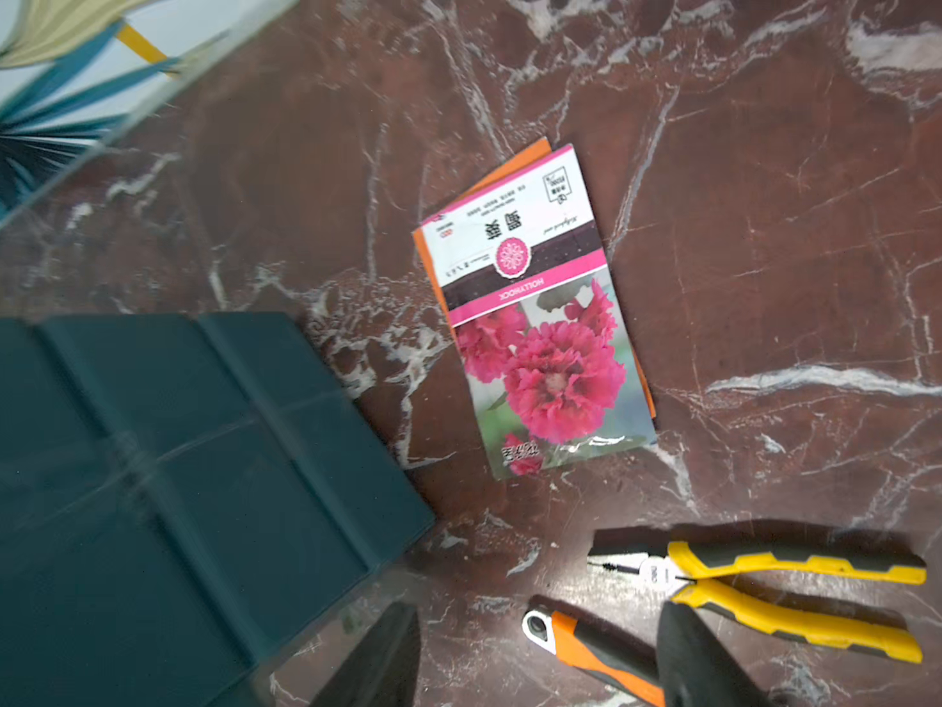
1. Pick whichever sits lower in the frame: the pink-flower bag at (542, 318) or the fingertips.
the fingertips
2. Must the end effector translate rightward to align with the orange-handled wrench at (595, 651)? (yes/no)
yes
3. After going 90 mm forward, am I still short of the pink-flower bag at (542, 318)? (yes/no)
yes
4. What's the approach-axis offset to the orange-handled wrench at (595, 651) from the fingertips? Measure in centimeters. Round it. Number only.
12
